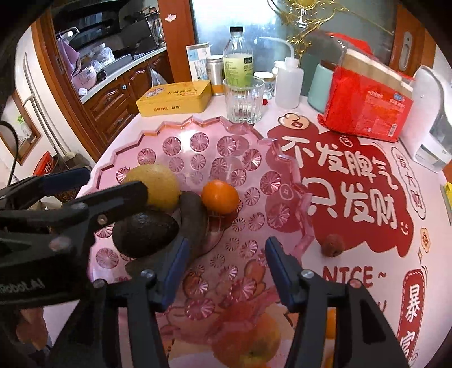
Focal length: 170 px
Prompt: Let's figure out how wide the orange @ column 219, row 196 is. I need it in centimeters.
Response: 4.5

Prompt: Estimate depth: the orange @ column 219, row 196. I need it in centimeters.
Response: 19.4

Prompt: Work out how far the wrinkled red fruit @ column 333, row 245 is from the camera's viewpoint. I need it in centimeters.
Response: 17.3

